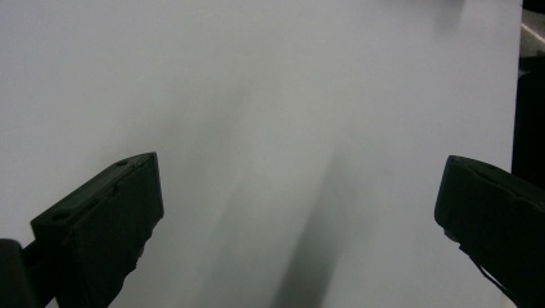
What's the camera-distance offset of the spot at pixel <423, 116> beyond the spot at pixel <330, 216>?

approximately 34 mm

